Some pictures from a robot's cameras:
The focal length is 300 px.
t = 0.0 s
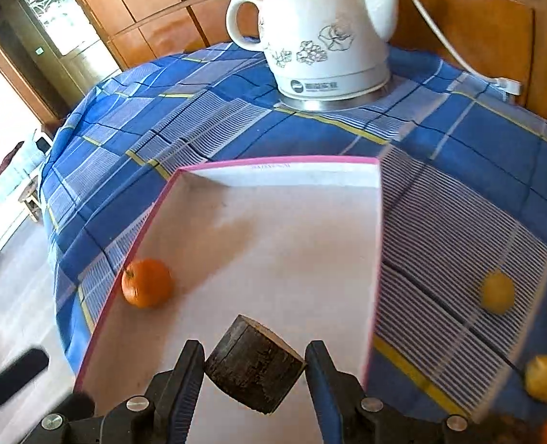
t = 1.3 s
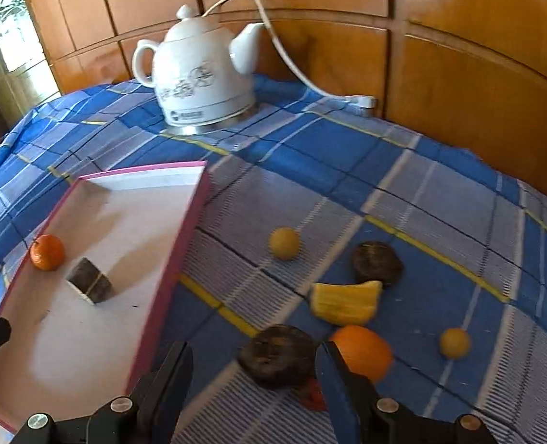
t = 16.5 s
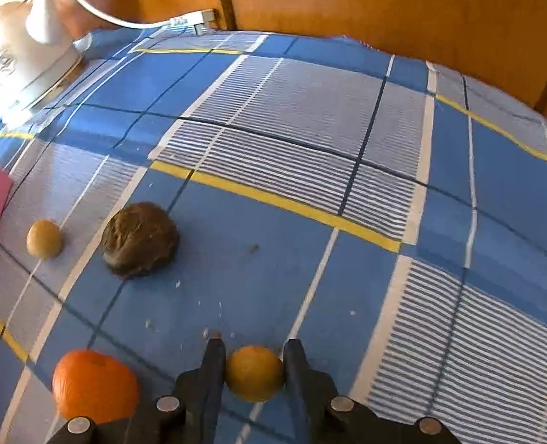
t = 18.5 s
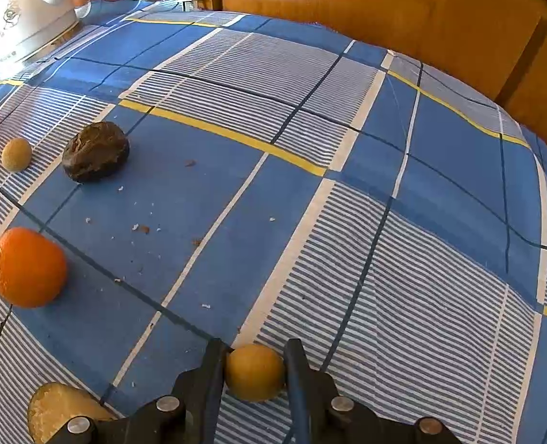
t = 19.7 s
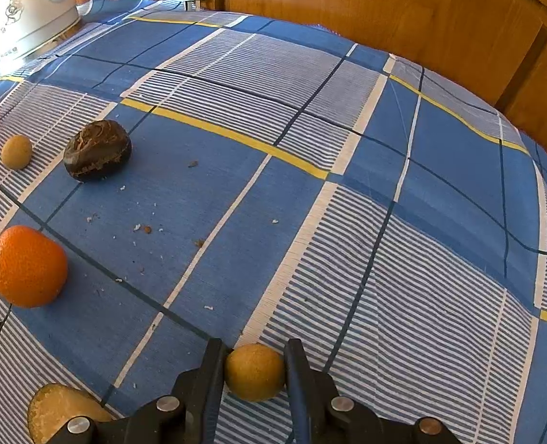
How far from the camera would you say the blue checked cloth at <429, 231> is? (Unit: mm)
159
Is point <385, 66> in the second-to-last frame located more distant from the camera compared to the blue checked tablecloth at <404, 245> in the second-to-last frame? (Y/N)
Y
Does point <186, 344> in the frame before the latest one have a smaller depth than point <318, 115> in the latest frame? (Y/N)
Y
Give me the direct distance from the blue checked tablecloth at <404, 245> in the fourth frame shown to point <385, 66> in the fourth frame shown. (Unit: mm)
198
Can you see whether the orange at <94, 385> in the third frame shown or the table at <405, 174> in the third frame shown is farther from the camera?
table
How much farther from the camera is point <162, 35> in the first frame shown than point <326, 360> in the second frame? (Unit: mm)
707
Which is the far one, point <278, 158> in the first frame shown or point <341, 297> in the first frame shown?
point <278, 158> in the first frame shown
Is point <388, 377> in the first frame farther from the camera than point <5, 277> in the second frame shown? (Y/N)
N
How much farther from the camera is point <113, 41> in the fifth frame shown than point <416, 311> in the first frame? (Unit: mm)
92
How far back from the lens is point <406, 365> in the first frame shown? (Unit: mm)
147
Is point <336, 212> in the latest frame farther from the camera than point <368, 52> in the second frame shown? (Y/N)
N
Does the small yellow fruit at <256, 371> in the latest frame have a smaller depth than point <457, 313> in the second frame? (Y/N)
Y
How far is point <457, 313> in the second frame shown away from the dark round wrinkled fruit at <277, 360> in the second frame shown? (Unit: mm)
160
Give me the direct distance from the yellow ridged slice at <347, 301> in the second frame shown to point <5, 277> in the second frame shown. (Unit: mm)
396
